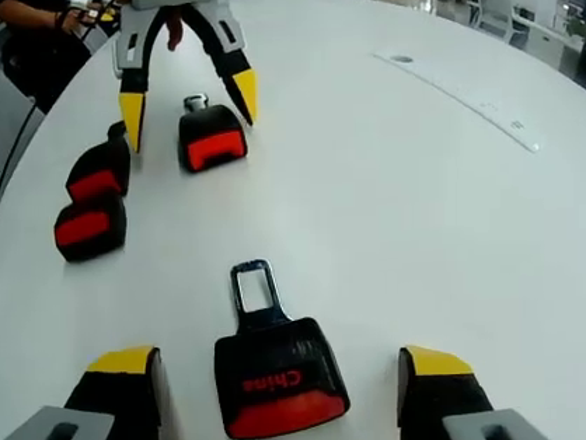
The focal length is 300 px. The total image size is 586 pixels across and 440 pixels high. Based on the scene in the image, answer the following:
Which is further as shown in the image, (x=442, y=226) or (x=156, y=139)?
(x=156, y=139)

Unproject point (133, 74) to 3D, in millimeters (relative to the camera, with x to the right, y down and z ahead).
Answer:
(-130, -123, 202)

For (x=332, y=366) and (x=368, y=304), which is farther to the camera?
(x=368, y=304)

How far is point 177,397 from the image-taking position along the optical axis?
0.122 meters

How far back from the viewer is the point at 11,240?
7.80 inches

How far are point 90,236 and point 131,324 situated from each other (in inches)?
2.68

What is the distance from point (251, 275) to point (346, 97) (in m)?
0.251

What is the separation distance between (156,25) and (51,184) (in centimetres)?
21.1

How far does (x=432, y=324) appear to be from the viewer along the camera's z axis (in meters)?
0.144

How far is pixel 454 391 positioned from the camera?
6.9 centimetres

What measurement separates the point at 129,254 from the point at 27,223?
0.522 feet

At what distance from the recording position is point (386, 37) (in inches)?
21.50

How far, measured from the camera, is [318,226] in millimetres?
195

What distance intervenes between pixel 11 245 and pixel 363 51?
0.587m

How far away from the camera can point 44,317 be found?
0.147m

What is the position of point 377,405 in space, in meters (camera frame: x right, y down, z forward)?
(0.043, 0.088, 0.118)

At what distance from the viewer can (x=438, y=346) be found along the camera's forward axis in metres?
0.136

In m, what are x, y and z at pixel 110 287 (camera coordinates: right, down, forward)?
(-0.120, 0.045, 0.166)

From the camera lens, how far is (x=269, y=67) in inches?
16.08

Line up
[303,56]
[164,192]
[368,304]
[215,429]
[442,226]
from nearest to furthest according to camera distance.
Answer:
1. [215,429]
2. [368,304]
3. [442,226]
4. [164,192]
5. [303,56]

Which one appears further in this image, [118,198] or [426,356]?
[118,198]

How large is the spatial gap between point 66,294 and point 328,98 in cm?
32.3

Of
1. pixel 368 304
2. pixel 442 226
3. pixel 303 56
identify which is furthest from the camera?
pixel 303 56
